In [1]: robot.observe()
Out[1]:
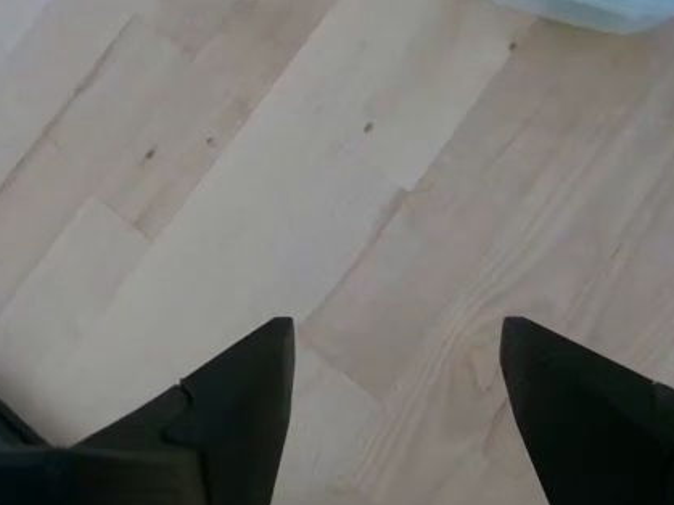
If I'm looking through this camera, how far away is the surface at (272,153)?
27.2 centimeters.
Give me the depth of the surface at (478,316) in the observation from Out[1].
24.6 centimeters.
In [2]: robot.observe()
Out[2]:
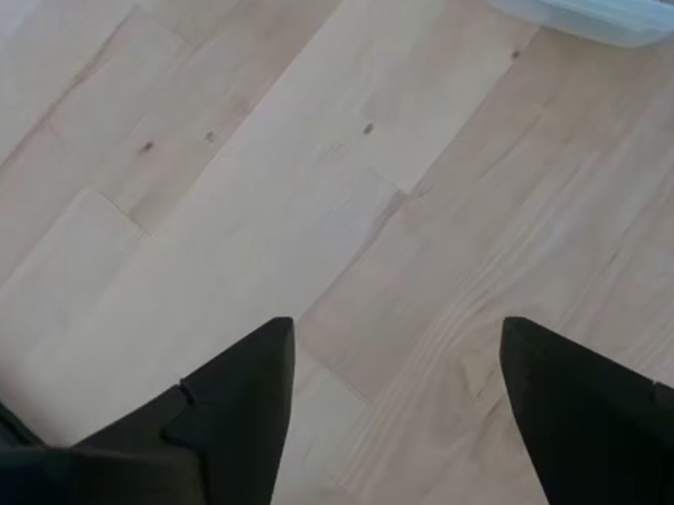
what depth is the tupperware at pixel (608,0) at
21.3 centimeters.
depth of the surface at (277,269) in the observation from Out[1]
26.3 centimeters.
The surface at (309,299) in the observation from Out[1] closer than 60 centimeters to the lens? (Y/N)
Y.
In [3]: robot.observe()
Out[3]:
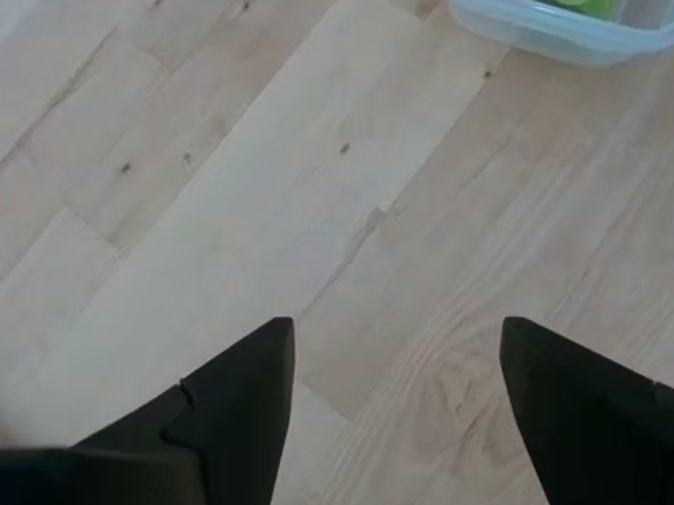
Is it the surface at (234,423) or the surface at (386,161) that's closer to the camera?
The surface at (234,423).
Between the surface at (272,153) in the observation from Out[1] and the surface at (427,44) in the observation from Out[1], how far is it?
9.8 centimeters.
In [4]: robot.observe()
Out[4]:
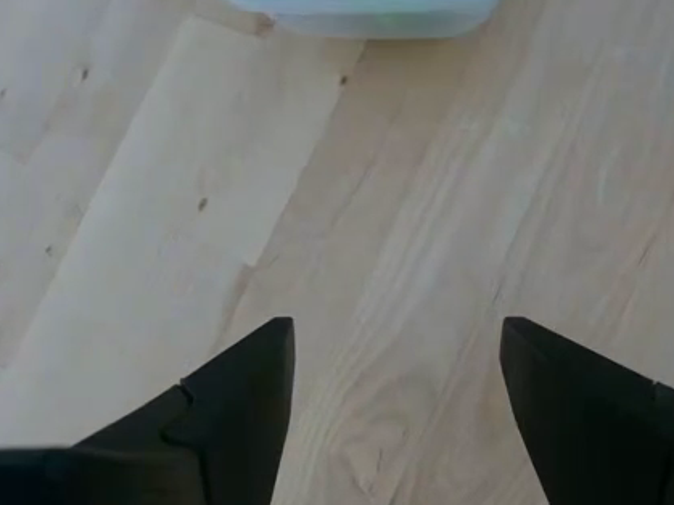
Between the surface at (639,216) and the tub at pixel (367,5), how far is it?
12.7 centimeters.
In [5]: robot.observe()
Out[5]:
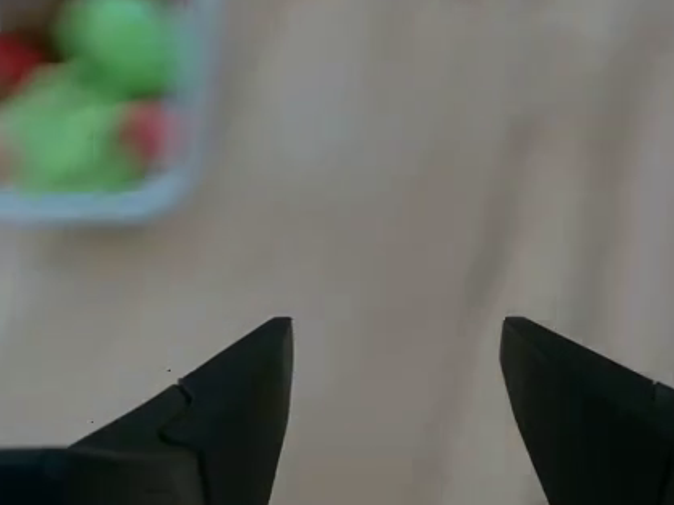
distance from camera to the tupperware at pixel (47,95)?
22.1 centimeters.
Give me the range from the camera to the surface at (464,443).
21.9 centimeters.
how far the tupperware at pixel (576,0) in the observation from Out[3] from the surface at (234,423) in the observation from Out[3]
25.5 centimeters.
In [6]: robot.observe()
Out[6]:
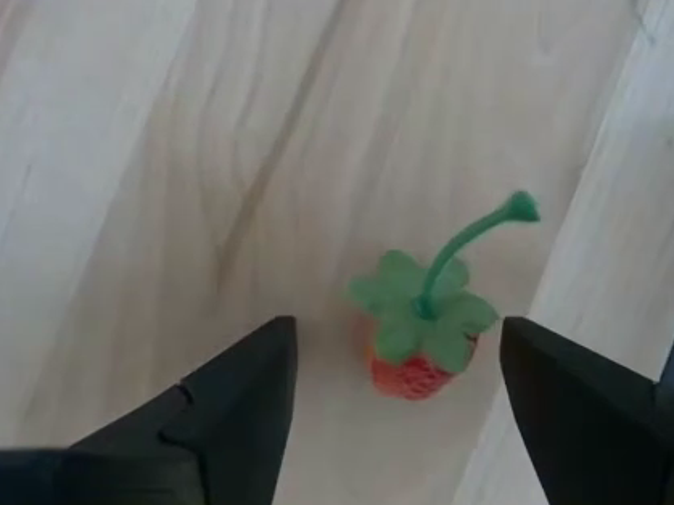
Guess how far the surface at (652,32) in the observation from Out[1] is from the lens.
25.4 centimeters.
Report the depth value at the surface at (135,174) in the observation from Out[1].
28.1 centimeters.
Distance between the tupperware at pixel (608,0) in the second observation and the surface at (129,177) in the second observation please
24.2 centimeters.
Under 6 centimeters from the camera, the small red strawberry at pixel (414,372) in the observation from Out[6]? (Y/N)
N.
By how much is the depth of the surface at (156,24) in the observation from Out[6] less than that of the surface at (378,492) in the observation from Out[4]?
9.8 centimeters.
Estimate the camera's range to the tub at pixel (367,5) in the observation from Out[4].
18.2 centimeters.
